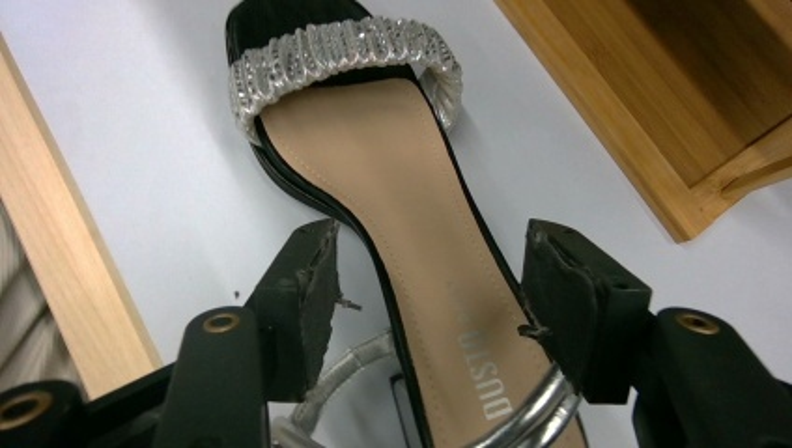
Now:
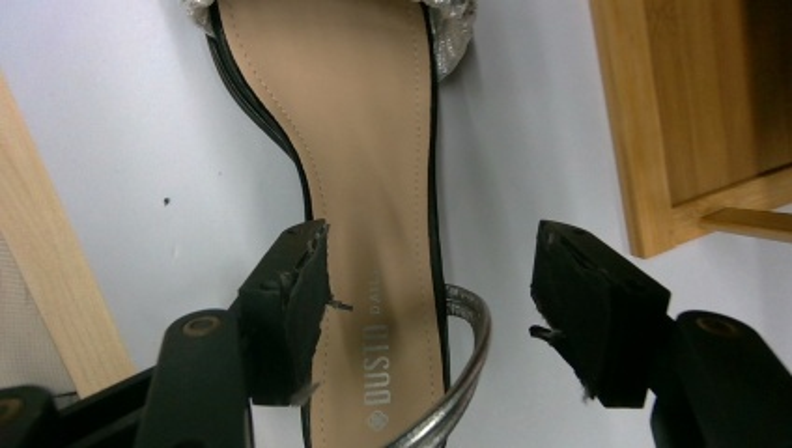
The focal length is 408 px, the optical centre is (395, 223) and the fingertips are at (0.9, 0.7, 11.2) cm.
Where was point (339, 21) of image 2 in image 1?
[355, 111]
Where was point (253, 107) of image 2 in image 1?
[301, 189]
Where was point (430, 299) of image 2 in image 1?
[512, 299]
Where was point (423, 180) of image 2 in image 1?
[463, 204]
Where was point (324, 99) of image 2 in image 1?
[360, 167]
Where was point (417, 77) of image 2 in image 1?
[429, 134]
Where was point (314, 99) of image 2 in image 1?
[352, 169]
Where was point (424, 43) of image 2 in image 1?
[427, 109]
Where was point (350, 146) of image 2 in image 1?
[393, 195]
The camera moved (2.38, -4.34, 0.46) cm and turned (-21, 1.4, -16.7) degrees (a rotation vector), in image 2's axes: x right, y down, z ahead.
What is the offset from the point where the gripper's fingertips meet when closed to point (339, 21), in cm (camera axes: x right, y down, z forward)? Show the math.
Same point in image 1: (355, 111)
Lens distortion: small
Corrected for the turn = (355, 111) rotated by (21, -1.4, 16.7) degrees = (402, -86)
Shift in y = -86 − 21 = -107 px
Pixels from centre = -86 − 223 = -309 px
Depth = (focal length × move down − pixels from centre × move ahead) / shift = (408 × (-4.34) − (-309) × 0.46) / (-107) = (-1770.72 − (-142.14)) / (-107) = -1628.58 / (-107) = 15.2 cm
Right of the camera = (x − centre x) × depth / focal length = (339 − 395) × 15.2 / 408 = -2.1 cm
Down from the camera = (y − centre y) × depth / focal length = (21 − 223) × 15.2 / 408 = -7.5 cm
From the fingertips = (right, down, depth) − fingertips = (-2.1, -7.5, 15.2) − (0.9, 0.7, 11.2) = (-3.0, -8.2, 4.0) cm
If I closed now, would that point be between the fingertips? no
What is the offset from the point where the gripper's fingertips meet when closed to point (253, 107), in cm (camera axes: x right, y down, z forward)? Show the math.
Same point in image 1: (301, 189)
Lens distortion: small
Corrected for the turn = (301, 189) rotated by (21, -1.4, 16.7) degrees = (318, -5)
Shift in y = -5 − 107 = -112 px
Pixels from centre = -5 − 223 = -228 px
Depth = (focal length × move down − pixels from centre × move ahead) / shift = (408 × (-4.34) − (-228) × 0.46) / (-112) = (-1770.72 − (-104.88)) / (-112) = -1665.84 / (-112) = 14.9 cm
Right of the camera = (x − centre x) × depth / focal length = (253 − 395) × 14.9 / 408 = -5.2 cm
Down from the camera = (y − centre y) × depth / focal length = (107 − 223) × 14.9 / 408 = -4.2 cm
From the fingertips = (right, down, depth) − fingertips = (-5.2, -4.2, 14.9) − (0.9, 0.7, 11.2) = (-6.1, -4.9, 3.7) cm
If I closed now, would that point be between the fingertips? no
